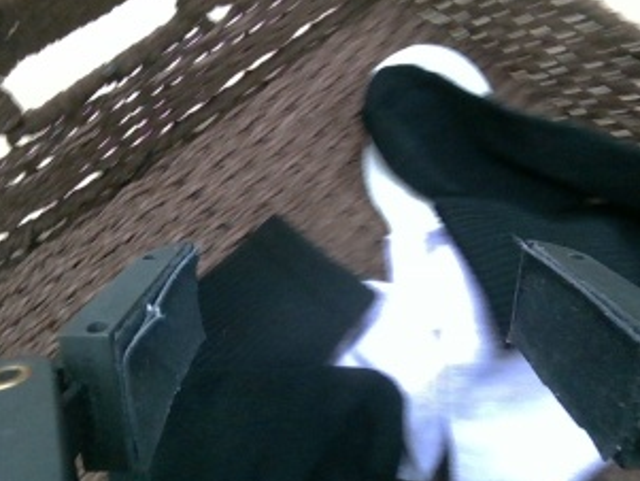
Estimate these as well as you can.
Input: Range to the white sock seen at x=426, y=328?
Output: about 20.2 cm
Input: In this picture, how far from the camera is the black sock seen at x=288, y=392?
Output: about 19.0 cm
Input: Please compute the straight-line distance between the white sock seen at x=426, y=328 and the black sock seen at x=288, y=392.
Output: about 6.6 cm
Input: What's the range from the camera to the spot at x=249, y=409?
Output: about 18.6 cm
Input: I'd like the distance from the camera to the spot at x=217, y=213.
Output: about 23.8 cm
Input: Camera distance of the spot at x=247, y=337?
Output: about 20.0 cm
